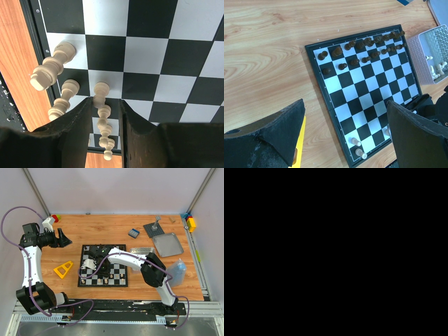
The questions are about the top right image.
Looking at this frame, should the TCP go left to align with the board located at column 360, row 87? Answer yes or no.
No

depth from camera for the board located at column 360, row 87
Around 39.5 cm

